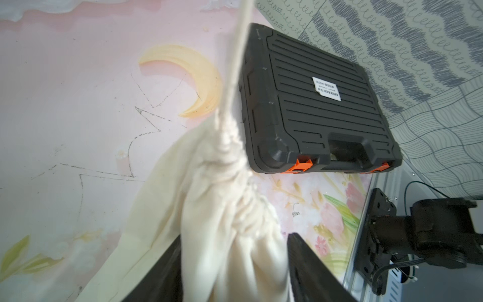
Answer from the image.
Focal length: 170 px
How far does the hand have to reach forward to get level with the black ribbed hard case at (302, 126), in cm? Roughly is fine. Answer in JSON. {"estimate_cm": 20}
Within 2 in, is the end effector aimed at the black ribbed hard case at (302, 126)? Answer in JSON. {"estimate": false}
